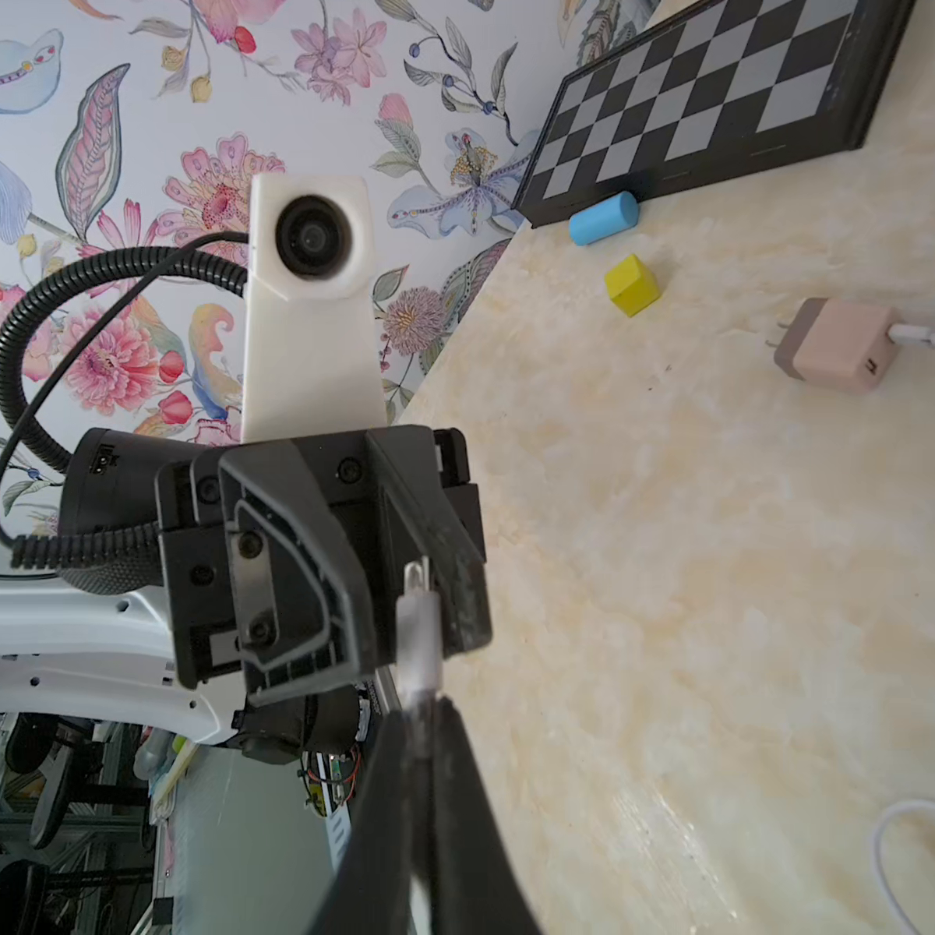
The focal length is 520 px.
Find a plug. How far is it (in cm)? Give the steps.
Pixel: (839, 352)
Edge pixels: (831, 388), (843, 300)
Apparent span = sqrt((843 - 831)^2 + (388 - 300)^2) = 89 px
Real span ≈ 4.8 cm
Depth = focal length * real span / apparent span = 520 * 4.8 / 89 = 28.0 cm
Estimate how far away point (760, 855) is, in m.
0.26
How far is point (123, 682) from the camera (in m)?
0.37
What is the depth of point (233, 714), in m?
0.43
